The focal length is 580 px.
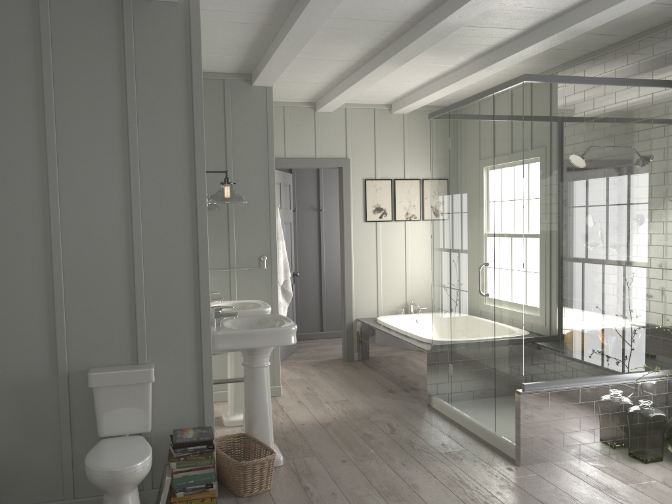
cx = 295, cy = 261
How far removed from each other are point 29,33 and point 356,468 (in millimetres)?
3022

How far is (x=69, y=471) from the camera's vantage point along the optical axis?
3.03 m

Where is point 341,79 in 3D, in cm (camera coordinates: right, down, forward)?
(41, -162, 515)

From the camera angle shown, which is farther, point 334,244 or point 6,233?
point 334,244

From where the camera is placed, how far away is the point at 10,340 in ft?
9.64

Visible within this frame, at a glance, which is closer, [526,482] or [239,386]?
[526,482]

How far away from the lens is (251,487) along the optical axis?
3.22 meters

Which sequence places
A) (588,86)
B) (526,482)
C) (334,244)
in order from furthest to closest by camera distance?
(334,244) > (588,86) > (526,482)

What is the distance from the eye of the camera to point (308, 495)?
3.23 metres

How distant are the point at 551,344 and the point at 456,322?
83 centimetres

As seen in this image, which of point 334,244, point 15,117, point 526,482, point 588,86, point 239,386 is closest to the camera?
point 15,117

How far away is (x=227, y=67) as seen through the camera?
469 centimetres

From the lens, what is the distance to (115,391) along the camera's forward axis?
2.96m

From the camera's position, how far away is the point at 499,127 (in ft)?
12.1

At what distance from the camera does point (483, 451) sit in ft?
12.4

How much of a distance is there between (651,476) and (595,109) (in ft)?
7.22

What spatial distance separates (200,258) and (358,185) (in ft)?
11.3

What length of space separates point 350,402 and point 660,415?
2236 mm

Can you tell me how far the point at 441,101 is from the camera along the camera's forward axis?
6192mm

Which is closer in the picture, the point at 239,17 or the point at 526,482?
the point at 526,482

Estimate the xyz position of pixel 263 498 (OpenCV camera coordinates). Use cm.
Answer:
(-18, 131, 320)

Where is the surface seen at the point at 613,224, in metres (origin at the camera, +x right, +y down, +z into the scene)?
(2.00, -0.23, 3.65)

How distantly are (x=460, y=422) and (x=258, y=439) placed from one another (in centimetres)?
159
